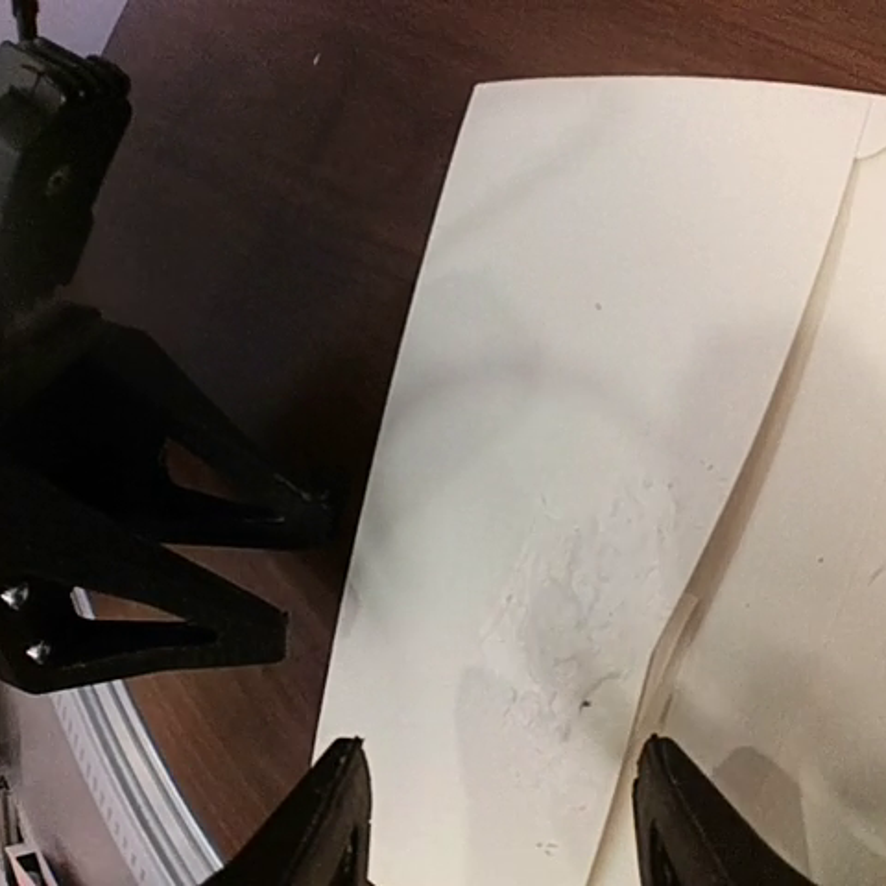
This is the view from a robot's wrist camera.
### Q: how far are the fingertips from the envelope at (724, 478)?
Right now, the envelope at (724, 478) is 63 millimeters from the gripper tips.

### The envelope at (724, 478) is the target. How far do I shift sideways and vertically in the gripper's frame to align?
The sideways and vertical offset from the gripper's axis to the envelope at (724, 478) is 39 millimeters right and 38 millimeters up.

